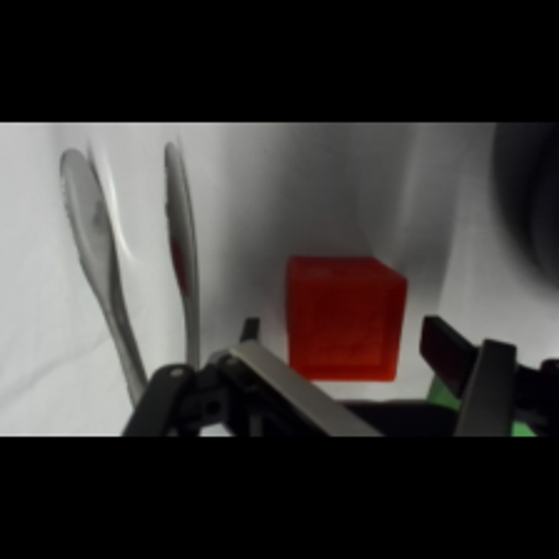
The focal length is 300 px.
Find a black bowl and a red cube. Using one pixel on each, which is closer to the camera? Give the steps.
Black bowl: at (530, 188), depth ≈ 18.0 cm
Red cube: at (345, 318), depth ≈ 14.9 cm
Depths: 14.9 < 18.0
Closer: red cube
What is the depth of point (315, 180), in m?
0.18
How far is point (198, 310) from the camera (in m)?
0.20
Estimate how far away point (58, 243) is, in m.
0.19
